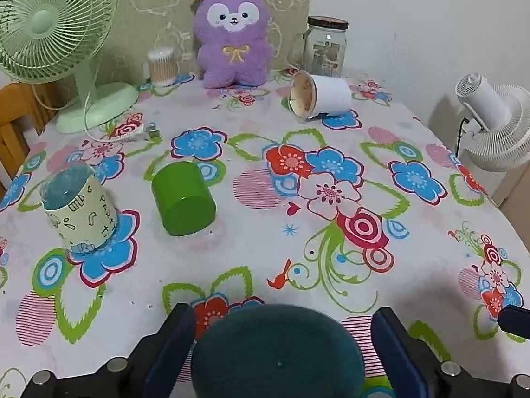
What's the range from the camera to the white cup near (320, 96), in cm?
36.3

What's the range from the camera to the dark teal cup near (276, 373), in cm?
8.7

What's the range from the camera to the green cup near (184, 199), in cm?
22.2

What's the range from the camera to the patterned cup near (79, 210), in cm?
19.6

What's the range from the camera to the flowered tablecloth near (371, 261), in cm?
24.9

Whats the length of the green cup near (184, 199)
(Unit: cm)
6.6

